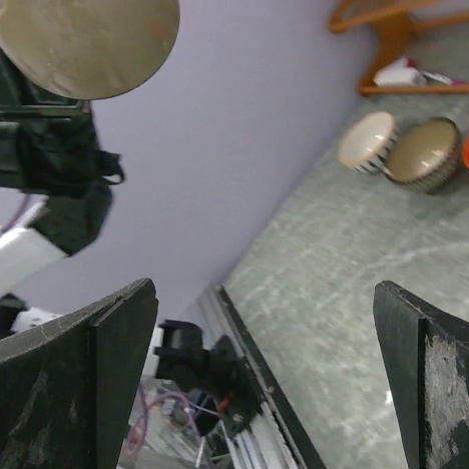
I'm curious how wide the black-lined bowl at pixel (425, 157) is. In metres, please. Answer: 0.109 metres.
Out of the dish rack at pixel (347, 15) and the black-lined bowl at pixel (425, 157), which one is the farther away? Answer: The dish rack.
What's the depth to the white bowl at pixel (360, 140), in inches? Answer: 28.3 inches.
